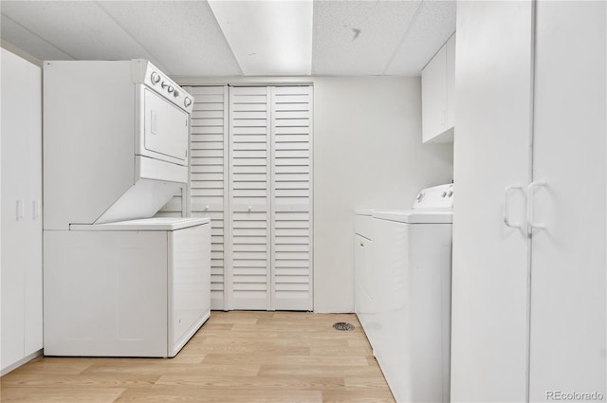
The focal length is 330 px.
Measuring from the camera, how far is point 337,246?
307 centimetres

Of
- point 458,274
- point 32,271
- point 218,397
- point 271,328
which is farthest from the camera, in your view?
point 271,328

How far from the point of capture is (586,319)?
69 centimetres

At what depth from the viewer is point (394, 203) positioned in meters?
3.06

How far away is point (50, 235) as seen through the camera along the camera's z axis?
2150 millimetres

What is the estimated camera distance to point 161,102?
7.79 ft

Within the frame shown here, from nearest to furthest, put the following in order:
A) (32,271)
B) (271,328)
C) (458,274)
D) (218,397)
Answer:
(458,274) < (218,397) < (32,271) < (271,328)

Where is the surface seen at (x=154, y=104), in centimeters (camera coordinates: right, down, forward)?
(-103, -67, 228)

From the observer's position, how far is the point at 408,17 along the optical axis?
2072mm

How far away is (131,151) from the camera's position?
2.15 m

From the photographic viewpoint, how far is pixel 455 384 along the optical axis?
1.29 meters

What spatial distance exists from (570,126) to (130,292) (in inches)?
91.6

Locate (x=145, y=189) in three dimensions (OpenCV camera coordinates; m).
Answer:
(-1.13, -0.09, 2.38)

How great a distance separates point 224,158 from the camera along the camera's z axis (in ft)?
10.3

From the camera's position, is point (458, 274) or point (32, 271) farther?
point (32, 271)

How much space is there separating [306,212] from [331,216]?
0.23m

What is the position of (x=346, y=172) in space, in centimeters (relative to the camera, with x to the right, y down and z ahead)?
(40, -27, 308)

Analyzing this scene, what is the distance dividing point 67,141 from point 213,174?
1.21 m

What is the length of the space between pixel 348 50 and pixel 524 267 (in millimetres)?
2129

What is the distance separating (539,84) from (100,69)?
7.77 ft

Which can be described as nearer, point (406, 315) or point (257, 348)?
point (406, 315)

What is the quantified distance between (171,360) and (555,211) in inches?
86.2

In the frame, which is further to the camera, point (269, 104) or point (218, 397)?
point (269, 104)
